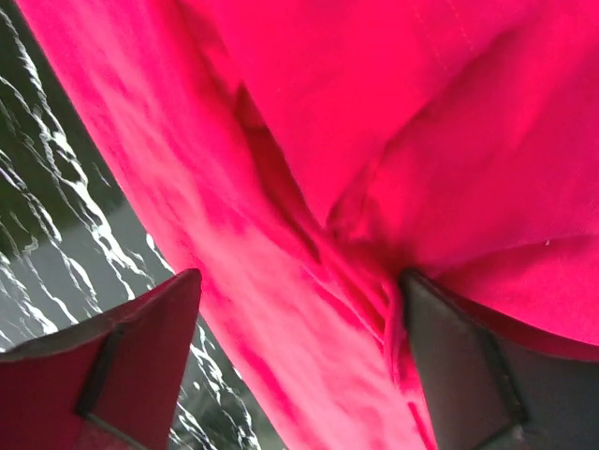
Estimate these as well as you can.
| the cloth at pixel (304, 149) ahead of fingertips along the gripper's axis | 0.9 inches. |
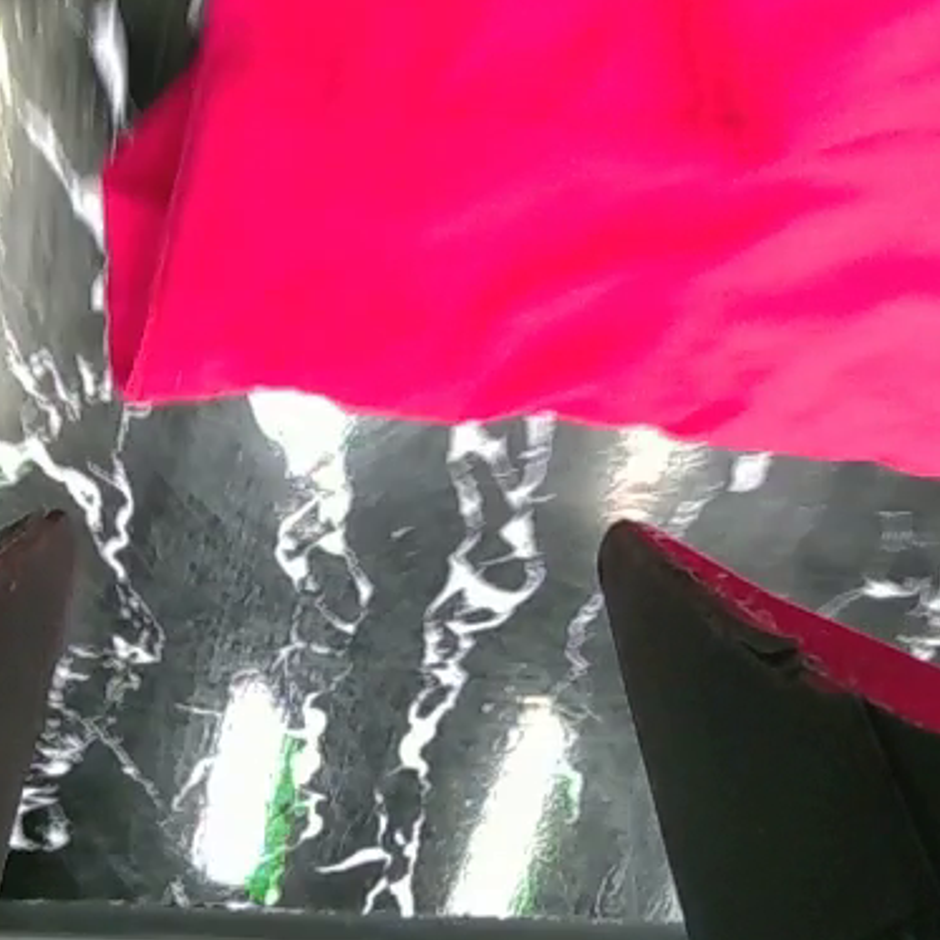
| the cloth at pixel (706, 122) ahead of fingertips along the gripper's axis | 4.2 inches. |
